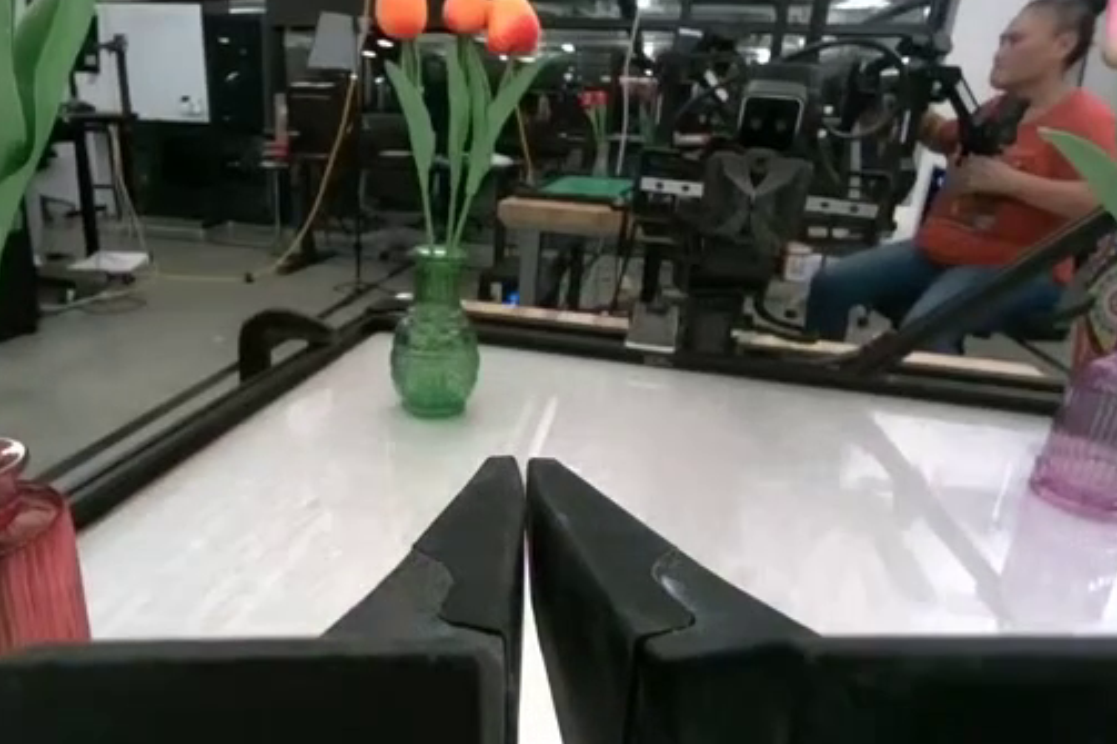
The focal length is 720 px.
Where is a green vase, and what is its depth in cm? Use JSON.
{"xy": [436, 343], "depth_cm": 57.7}
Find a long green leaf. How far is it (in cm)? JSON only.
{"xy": [411, 98], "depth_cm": 48.7}
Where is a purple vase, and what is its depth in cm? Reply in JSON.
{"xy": [1098, 465], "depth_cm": 48.0}
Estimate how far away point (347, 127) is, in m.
4.417
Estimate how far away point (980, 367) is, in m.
0.735
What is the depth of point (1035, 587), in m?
0.406
